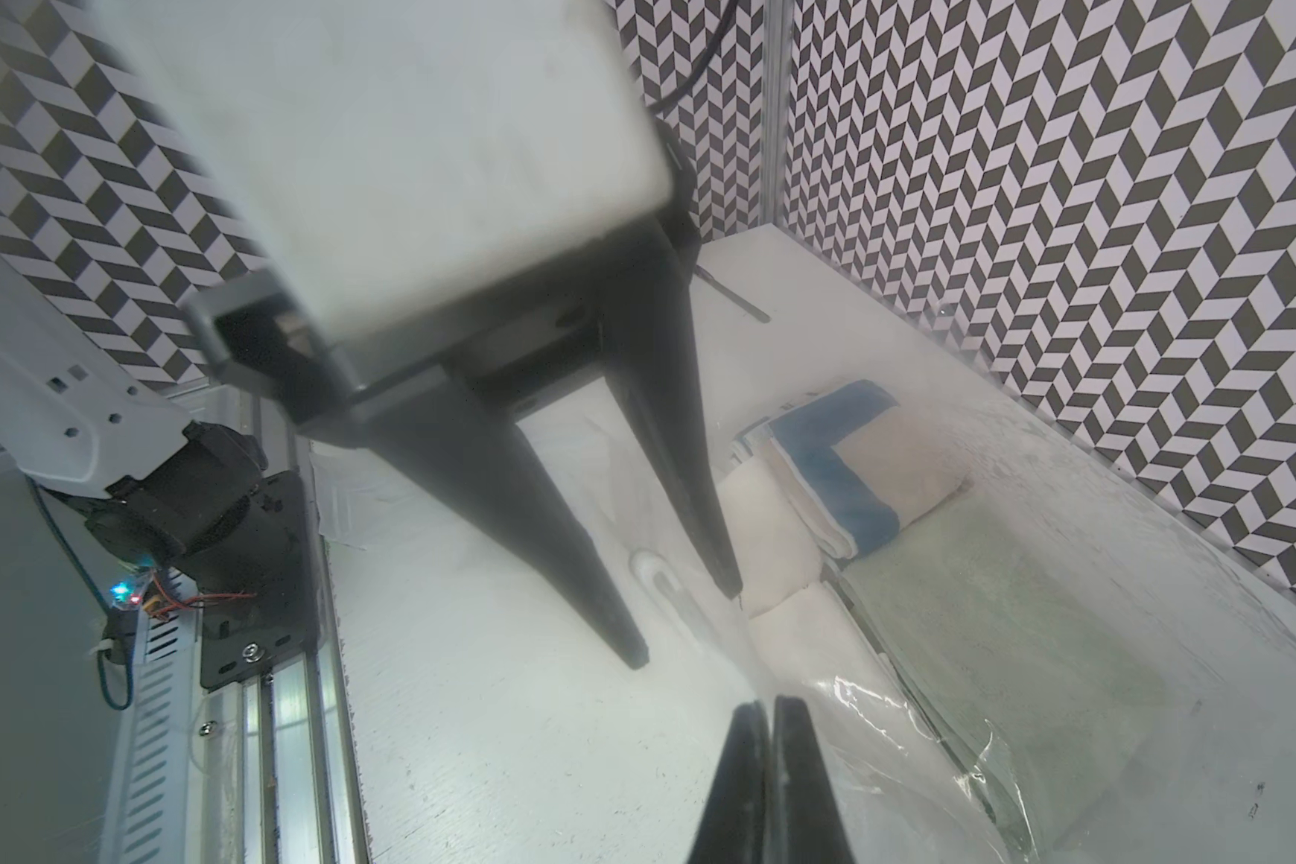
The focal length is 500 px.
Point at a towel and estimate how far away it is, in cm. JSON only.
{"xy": [862, 471], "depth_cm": 51.5}
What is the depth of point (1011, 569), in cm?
45.3
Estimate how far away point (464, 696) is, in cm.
36.8
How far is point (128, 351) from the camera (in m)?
0.535
